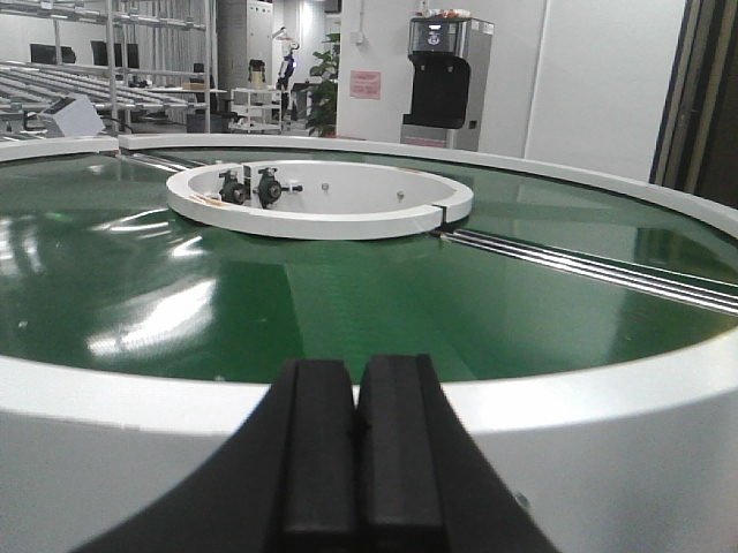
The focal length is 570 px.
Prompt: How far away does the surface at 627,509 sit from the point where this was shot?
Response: 16.4 inches

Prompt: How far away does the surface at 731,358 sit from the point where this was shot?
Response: 18.4 inches

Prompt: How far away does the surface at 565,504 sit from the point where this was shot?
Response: 15.5 inches

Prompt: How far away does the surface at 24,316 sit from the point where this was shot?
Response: 21.6 inches

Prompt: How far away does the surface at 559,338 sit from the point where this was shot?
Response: 23.2 inches

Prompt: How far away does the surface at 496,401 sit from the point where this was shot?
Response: 15.2 inches

